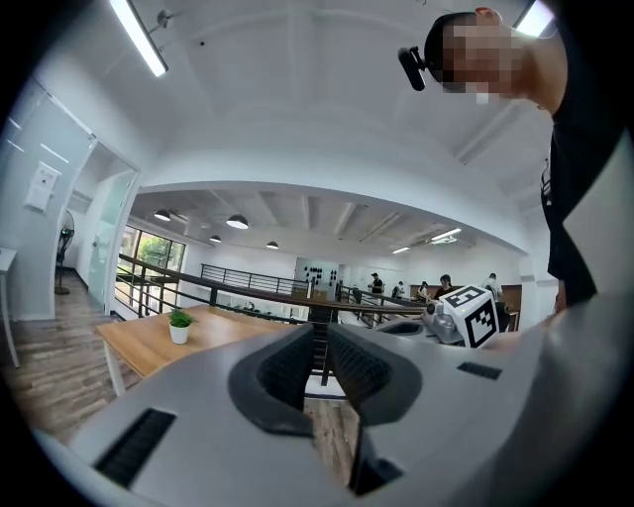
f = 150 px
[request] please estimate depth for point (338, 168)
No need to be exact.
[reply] 1.59 meters, roughly.
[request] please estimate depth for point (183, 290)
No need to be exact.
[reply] 5.27 meters, roughly.
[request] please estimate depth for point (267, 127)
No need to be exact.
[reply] 1.69 meters, roughly.
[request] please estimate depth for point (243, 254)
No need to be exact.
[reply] 6.66 meters, roughly.
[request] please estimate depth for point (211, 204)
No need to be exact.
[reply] 4.88 meters, roughly.
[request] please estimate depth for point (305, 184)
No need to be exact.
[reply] 1.54 meters, roughly.
